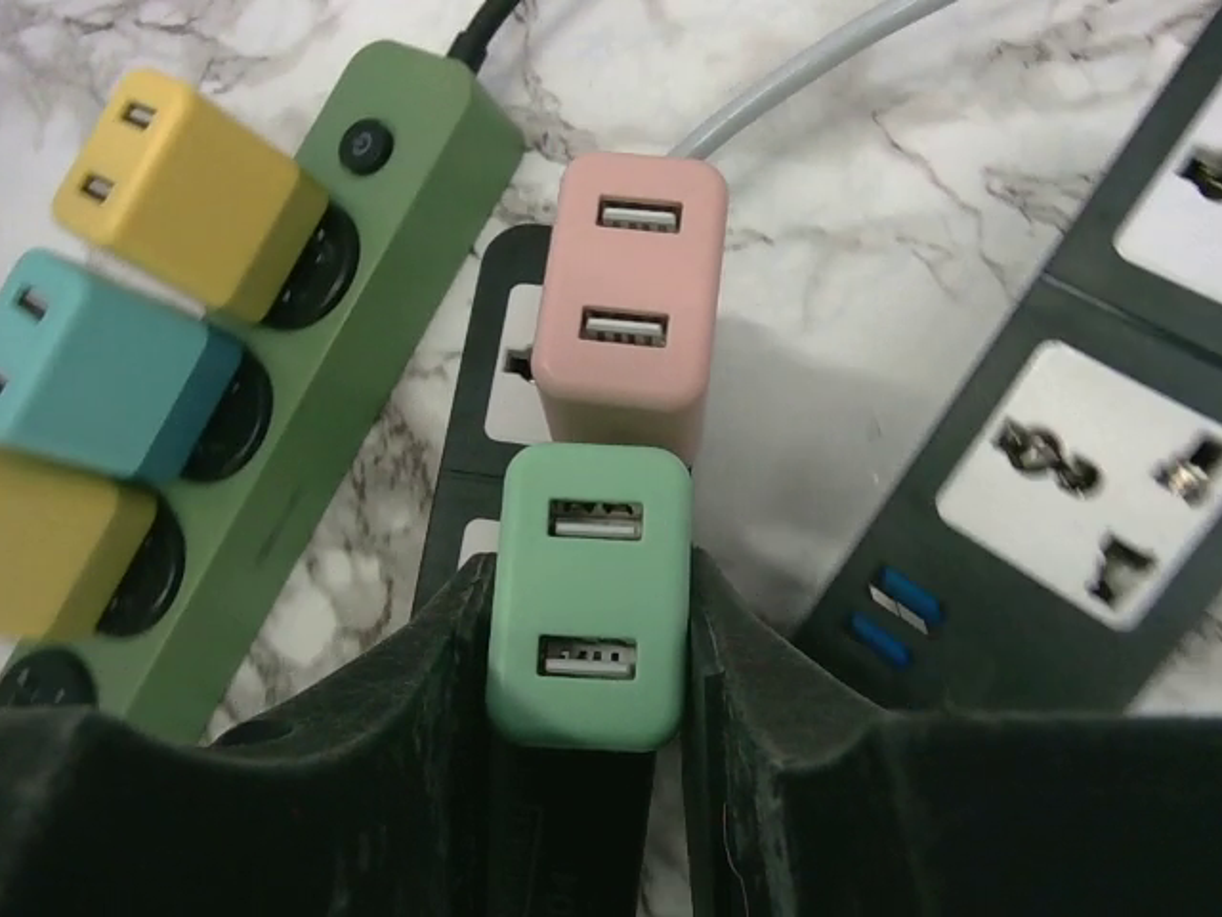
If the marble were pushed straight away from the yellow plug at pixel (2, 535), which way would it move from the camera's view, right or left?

Right

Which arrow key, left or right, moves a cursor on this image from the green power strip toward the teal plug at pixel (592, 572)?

Right

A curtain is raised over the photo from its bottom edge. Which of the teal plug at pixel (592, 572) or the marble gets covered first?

The teal plug

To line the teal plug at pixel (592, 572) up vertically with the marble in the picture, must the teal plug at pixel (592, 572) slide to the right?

Yes

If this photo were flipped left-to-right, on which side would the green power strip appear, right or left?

Right

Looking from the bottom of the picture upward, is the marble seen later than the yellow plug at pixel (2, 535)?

Yes

